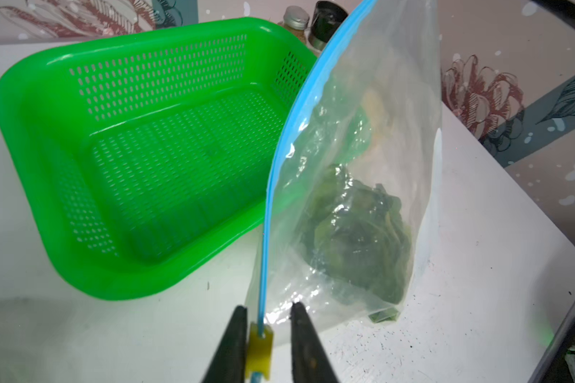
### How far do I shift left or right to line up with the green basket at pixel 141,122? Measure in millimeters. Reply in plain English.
Relative to the jaws, the side-to-side position of the green basket at pixel 141,122 is 180 millimeters to the left.

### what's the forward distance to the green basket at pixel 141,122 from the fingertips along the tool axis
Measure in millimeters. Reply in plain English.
In the gripper's forward direction, the gap from the tips to the green basket at pixel 141,122 measures 285 millimeters.

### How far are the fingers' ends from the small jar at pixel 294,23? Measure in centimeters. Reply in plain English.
Distance from the claw tips to the small jar at pixel 294,23 is estimated at 41.6 centimeters.

